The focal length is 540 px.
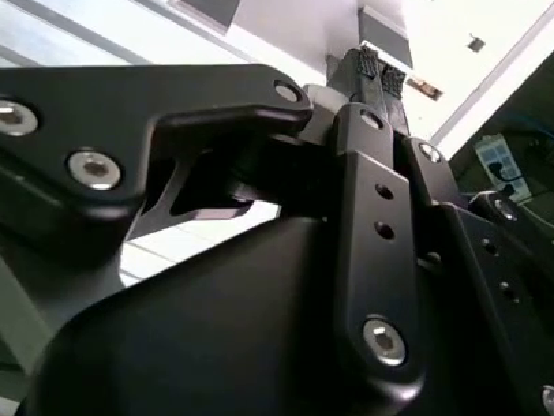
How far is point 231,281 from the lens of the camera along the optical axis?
7.7 cm

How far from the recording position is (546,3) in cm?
29.6

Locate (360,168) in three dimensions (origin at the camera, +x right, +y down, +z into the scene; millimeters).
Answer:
(16, -8, 102)

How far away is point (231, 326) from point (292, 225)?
26mm

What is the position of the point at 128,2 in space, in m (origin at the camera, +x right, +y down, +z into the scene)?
(-0.083, -0.117, 0.312)

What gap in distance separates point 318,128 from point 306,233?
40 millimetres

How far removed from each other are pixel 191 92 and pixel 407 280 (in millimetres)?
52

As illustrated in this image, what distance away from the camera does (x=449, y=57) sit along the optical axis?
1.061 ft

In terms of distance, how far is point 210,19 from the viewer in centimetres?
28.1

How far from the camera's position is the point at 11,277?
0.073 m

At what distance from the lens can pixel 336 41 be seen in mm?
318

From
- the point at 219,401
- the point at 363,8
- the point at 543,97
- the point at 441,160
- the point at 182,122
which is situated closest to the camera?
the point at 219,401

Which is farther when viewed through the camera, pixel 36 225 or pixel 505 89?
pixel 505 89

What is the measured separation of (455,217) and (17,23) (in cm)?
30.9

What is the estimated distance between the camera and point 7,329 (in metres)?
0.075

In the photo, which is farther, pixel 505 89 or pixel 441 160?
pixel 505 89

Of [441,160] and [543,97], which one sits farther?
[543,97]

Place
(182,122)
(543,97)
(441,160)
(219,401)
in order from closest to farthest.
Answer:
(219,401) < (182,122) < (441,160) < (543,97)

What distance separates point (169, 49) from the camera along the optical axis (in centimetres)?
33.1

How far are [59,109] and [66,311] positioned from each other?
3.0 centimetres

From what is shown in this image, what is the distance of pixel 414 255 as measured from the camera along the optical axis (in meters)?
0.091

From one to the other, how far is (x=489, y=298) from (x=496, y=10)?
0.870ft

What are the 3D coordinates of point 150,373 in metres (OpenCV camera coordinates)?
(-0.014, 0.019, 0.062)
